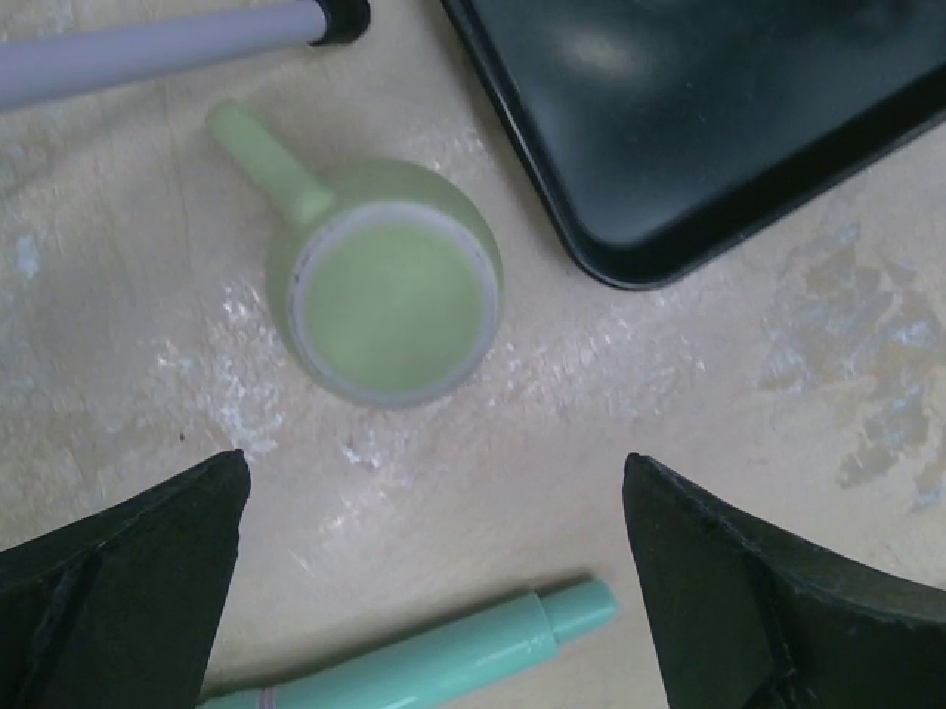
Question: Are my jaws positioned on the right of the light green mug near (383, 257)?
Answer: yes

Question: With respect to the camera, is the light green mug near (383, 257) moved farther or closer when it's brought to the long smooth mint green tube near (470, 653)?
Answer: farther

